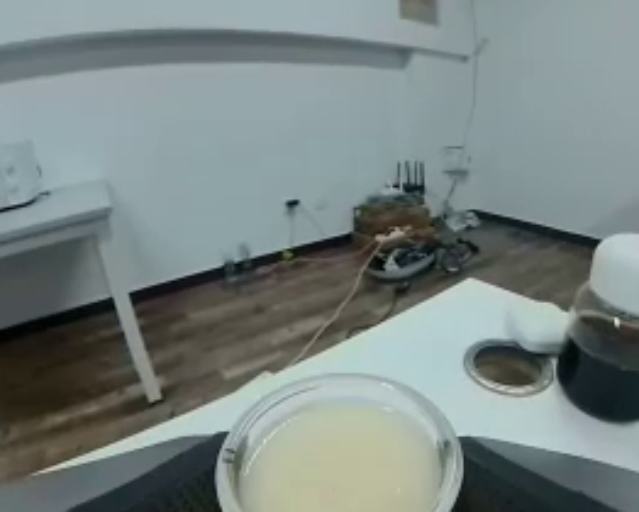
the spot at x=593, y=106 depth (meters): 2.1
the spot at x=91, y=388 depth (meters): 1.4
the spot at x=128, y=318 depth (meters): 1.2
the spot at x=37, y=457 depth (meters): 1.0
